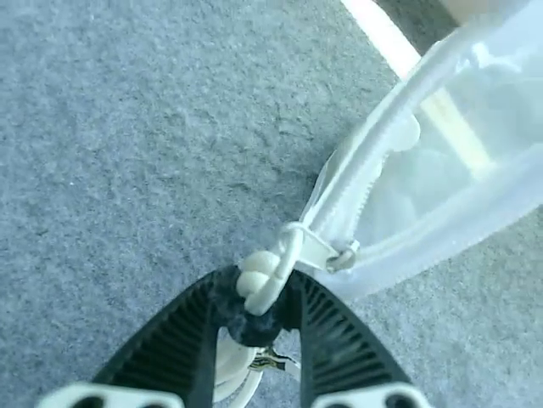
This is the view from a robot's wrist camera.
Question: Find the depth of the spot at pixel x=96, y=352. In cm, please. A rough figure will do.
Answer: 20 centimeters

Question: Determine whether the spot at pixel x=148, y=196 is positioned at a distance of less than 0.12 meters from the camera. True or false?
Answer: false

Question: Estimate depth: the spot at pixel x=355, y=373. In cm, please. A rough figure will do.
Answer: 8 centimeters

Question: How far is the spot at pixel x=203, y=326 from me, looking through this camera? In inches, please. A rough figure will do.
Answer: 4 inches

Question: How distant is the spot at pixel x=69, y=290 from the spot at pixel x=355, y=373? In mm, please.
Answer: 181 millimeters

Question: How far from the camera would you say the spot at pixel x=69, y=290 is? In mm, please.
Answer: 208 millimeters

